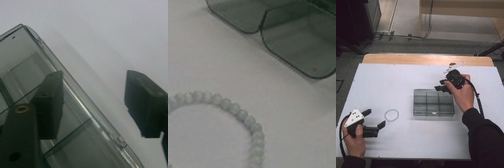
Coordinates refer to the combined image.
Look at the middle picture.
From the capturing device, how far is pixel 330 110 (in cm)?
22.2

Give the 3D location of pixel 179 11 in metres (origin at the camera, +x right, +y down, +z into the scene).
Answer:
(-0.058, -0.058, 0.270)

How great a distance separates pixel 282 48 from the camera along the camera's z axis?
0.248 metres

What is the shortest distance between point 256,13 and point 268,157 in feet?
0.390

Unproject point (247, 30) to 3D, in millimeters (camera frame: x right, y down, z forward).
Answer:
(-5, -40, 265)

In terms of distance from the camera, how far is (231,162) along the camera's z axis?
0.530 feet

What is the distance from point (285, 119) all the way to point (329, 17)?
6.6 cm

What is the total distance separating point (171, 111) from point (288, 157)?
0.065m

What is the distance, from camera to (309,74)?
0.240 meters

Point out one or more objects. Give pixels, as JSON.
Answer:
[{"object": "white bead bracelet", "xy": [201, 141]}]

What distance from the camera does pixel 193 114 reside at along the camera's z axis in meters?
0.180

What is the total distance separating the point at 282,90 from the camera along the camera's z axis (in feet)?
0.735

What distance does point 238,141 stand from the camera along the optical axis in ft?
0.572

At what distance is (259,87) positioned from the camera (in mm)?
219
